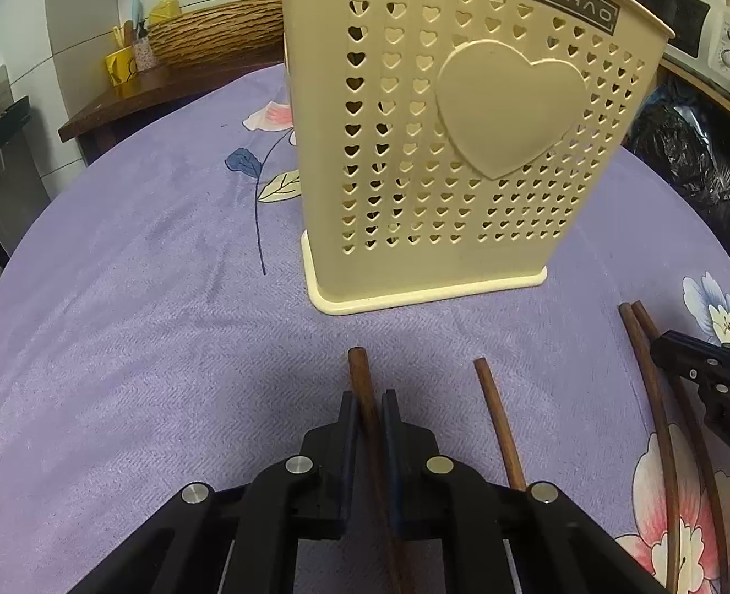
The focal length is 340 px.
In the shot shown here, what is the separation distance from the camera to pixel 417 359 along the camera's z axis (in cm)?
14.1

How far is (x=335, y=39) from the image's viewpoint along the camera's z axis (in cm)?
6.4

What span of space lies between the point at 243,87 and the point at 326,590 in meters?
0.466

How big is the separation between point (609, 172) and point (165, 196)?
1.379 ft

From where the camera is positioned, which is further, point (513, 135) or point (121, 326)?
point (121, 326)

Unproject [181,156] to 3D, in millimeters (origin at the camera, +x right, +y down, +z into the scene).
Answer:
(-158, -123, 243)

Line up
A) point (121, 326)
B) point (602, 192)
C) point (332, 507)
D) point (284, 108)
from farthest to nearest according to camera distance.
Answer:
point (284, 108) → point (602, 192) → point (121, 326) → point (332, 507)

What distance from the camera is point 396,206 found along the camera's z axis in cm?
11.6

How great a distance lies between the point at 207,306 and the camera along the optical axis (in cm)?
15.1

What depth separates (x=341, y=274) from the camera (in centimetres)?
13.8

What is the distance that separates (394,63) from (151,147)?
30.4 centimetres

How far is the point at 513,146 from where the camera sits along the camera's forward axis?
97mm

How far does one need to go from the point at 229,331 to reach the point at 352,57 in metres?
0.121

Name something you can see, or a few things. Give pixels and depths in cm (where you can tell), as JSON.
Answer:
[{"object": "cream perforated utensil holder", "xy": [452, 138], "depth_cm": 9.3}, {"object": "thinner chopstick", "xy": [499, 419], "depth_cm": 12.3}, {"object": "tablecloth", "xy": [149, 303], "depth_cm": 15.0}, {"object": "wicker basket", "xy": [215, 33]}]

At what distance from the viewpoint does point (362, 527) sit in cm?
9.8

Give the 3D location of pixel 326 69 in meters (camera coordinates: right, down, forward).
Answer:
(-0.010, -0.057, 0.070)

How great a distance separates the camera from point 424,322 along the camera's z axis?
153mm

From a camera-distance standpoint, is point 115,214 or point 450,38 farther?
point 115,214
